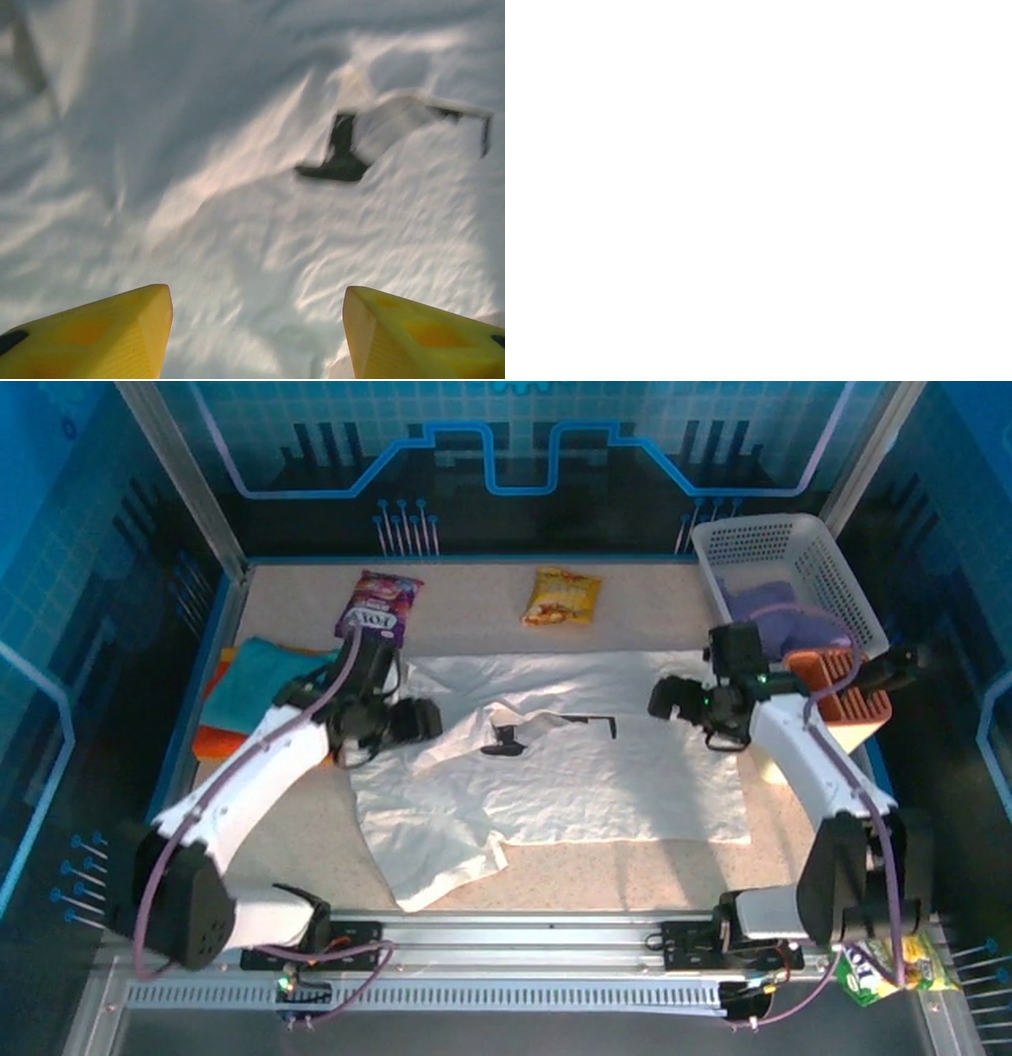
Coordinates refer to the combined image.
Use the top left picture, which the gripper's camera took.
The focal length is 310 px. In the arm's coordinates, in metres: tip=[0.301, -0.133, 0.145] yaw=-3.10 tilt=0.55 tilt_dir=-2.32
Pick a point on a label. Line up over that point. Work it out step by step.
Label: at (341, 154)
Spot straight below the gripper: (182, 222)
Gap right in the image ~ 0.131 m
Gap up in the image ~ 0.049 m
Image right, in the arm's axes = (cos(yaw), sin(yaw)) = (cos(-3.10), sin(-3.10)) = (-0.999, -0.042)
Image up, in the arm's axes = (-sin(yaw), cos(yaw)) = (0.042, -0.999)
Move = gap right * image right + gap up * image up = 0.131 * (-0.999, -0.042) + 0.049 * (0.042, -0.999) = (-0.129, -0.054) m
Target = tip + move = (0.301, -0.133) + (-0.129, -0.054) = (0.172, -0.187) m
Distance to move = sqrt((-0.129)**2 + (-0.054)**2) = 0.140 m
Lined up to begin with (within 0.02 m)? 0.140 >= 0.02, so no
